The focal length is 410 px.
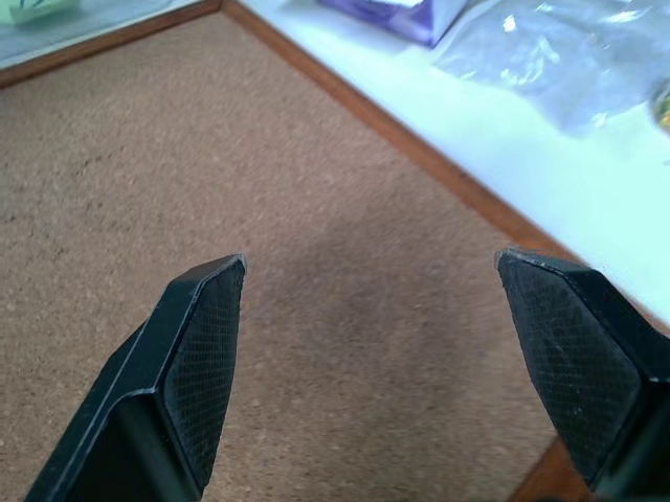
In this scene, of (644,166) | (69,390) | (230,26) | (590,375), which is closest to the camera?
(590,375)

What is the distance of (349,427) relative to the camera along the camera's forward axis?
0.17 metres

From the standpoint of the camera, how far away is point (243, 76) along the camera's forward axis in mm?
292

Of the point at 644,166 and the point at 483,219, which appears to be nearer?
the point at 483,219

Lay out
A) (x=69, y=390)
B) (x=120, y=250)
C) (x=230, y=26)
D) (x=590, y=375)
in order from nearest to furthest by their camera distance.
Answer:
(x=590, y=375)
(x=69, y=390)
(x=120, y=250)
(x=230, y=26)

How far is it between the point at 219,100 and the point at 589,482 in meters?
0.28

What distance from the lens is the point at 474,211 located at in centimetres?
23.4

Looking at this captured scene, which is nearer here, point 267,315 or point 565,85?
point 267,315

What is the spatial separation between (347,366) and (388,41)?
275 millimetres

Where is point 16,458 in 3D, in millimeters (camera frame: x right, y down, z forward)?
(-118, 79, 153)

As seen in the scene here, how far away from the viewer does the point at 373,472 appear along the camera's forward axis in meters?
0.16

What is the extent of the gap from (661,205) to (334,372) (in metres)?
0.23

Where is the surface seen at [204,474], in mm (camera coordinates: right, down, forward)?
(-22, 39, 71)

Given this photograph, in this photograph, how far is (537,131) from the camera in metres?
0.29

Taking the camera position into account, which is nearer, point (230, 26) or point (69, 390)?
point (69, 390)

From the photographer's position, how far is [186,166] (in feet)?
0.79

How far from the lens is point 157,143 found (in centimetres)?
24.9

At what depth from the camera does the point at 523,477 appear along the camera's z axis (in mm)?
161

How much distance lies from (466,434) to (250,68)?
271 millimetres

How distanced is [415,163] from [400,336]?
11.3 cm

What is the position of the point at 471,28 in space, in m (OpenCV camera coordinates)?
(0.115, -0.180, 0.330)

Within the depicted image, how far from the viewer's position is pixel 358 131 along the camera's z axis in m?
0.27

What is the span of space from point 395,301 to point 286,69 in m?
0.20
